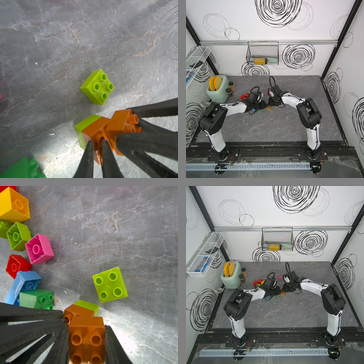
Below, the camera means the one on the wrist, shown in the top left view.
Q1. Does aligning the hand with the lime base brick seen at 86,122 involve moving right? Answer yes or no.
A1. No

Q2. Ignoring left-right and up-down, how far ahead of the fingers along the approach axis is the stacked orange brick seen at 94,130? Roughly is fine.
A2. Estimated 1 cm.

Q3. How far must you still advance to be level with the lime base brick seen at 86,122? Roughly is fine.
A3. 3 cm along the approach axis.

